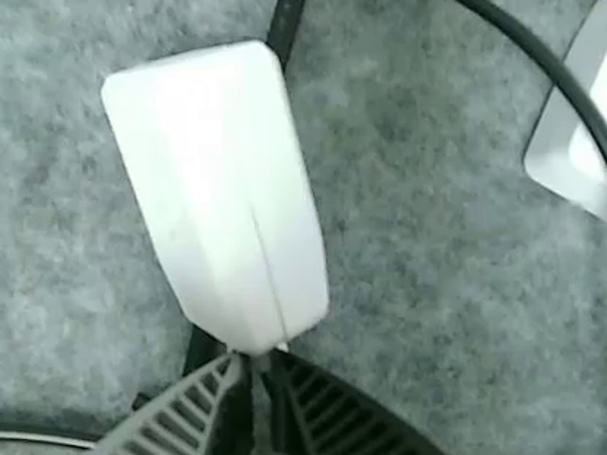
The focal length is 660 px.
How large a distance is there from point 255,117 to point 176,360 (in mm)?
58

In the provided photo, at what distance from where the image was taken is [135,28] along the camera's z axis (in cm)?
13.4

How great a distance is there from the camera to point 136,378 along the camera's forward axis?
14.4 centimetres

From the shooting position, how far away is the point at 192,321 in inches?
5.27

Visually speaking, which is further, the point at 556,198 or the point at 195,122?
the point at 556,198

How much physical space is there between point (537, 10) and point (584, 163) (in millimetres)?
37

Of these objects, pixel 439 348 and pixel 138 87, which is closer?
pixel 138 87

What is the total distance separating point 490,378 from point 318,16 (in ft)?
0.317

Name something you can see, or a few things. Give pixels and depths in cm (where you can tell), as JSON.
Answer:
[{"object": "black cord", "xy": [205, 350]}, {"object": "white block", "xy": [220, 190], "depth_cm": 12.0}]

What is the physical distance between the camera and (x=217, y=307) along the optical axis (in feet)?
0.413

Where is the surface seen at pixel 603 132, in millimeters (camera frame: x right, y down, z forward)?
(65, -21, 145)

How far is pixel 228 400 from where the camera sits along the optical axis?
10.9cm

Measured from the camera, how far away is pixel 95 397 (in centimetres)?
14.4

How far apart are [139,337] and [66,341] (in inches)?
0.59

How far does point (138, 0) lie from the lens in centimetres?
13.2

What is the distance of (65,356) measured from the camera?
14.2 cm

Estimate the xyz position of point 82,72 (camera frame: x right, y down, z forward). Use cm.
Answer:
(-4.4, -3.1, 13.3)
